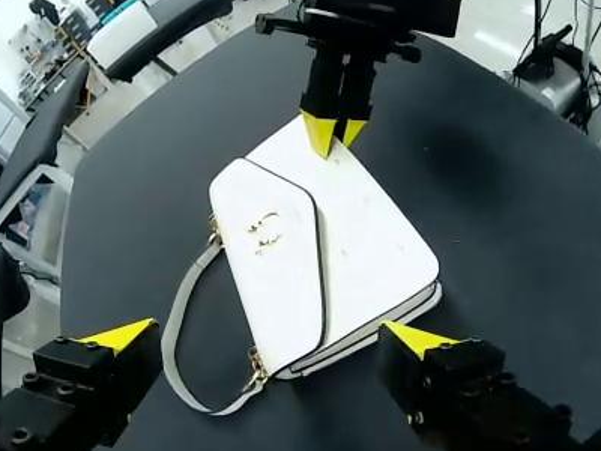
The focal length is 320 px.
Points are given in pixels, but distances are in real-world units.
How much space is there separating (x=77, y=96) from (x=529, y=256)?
2194 millimetres

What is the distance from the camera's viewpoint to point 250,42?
0.580 metres

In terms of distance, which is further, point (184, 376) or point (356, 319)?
point (184, 376)

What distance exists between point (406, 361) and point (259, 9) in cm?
404.3

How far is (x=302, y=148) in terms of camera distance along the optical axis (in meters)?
0.276

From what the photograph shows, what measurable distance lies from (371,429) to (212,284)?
0.204m

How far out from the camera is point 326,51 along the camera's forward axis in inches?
8.25

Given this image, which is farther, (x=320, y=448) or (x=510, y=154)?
(x=510, y=154)

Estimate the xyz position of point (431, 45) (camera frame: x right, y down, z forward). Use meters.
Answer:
(0.192, -0.248, 0.369)

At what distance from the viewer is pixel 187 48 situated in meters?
2.957

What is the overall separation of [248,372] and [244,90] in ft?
1.358

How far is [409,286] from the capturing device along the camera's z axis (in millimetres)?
182

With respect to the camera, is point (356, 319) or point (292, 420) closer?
point (356, 319)

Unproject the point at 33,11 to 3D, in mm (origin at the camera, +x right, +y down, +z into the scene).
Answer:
(-3771, -3135, 2546)

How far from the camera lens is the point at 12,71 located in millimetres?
3183

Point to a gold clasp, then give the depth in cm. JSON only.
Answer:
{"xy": [268, 224], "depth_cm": 24.5}

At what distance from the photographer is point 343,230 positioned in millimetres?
220

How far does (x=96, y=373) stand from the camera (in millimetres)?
63
